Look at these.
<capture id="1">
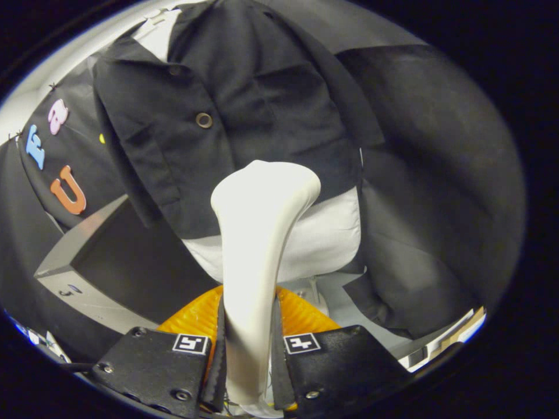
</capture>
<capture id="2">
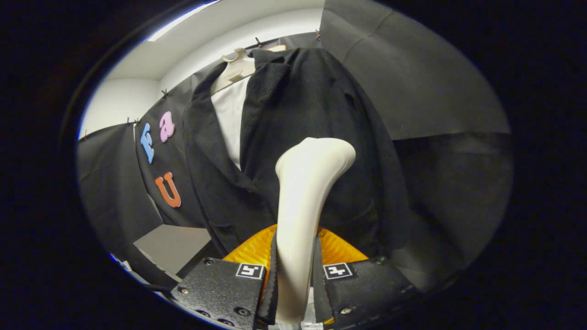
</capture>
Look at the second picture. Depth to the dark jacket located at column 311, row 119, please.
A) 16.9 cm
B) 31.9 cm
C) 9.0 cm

A) 16.9 cm

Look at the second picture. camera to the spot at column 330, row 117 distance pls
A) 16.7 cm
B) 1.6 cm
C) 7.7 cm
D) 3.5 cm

A) 16.7 cm

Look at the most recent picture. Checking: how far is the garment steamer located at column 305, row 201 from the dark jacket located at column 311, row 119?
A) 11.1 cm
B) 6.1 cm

A) 11.1 cm

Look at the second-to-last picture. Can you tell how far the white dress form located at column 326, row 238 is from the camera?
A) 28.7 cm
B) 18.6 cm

A) 28.7 cm

